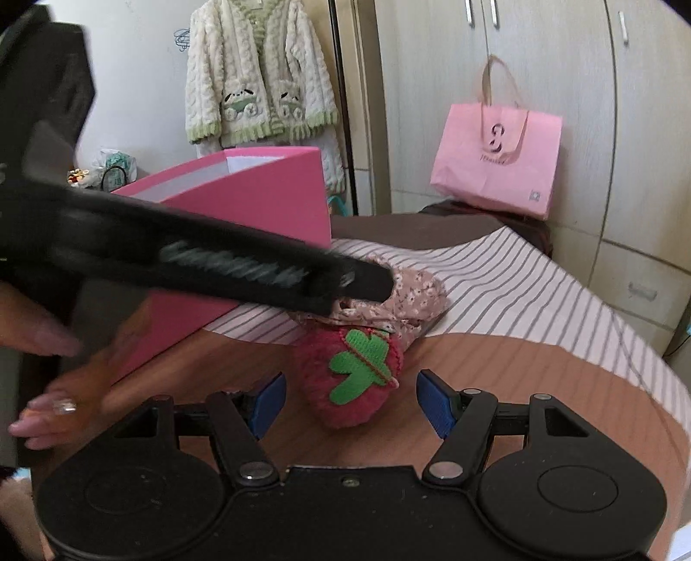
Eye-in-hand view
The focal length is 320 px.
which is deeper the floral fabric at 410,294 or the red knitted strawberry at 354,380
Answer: floral fabric
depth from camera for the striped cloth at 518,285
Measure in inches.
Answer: 10.9
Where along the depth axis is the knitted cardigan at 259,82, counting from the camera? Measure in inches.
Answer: 34.7
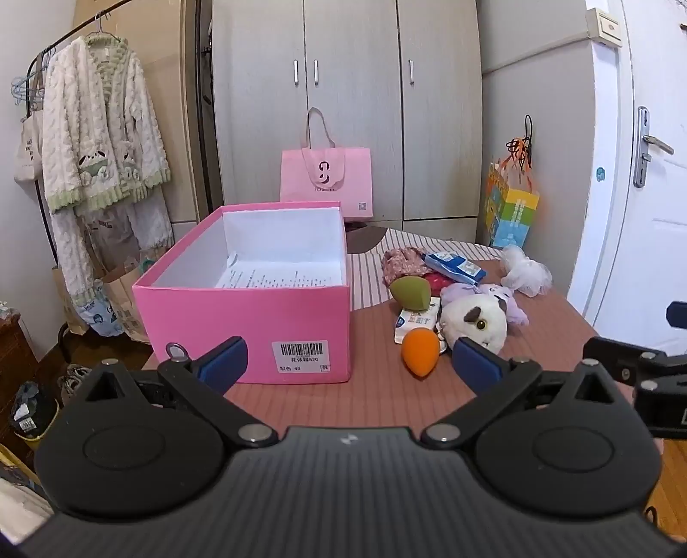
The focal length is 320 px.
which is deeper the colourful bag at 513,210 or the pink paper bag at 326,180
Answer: pink paper bag
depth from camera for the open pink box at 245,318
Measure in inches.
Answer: 10.3
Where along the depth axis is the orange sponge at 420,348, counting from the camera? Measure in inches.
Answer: 11.8
